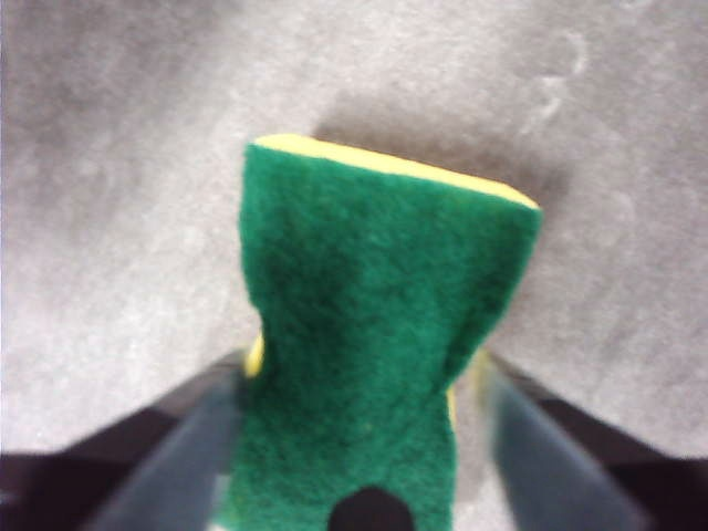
depth at the spot at (534, 55) (mm)	135
the spot at (495, 397) distance to camera (mm)	114
farther one between the spot at (433, 505) and the spot at (253, 59)	spot at (253, 59)
further back: the spot at (673, 297) or the spot at (527, 503)	spot at (673, 297)
estimated depth of the spot at (443, 301) (mm)	115
